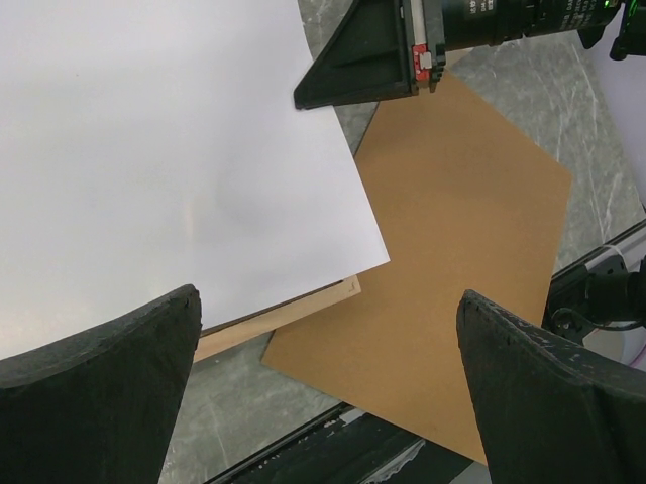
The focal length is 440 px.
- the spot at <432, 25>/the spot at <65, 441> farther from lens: The spot at <432, 25>
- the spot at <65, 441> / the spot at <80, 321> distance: 10 inches
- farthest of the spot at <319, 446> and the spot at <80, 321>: The spot at <319, 446>
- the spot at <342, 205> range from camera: 12 inches
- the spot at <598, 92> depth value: 27 inches
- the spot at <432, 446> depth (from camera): 17 inches
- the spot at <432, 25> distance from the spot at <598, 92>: 24 inches
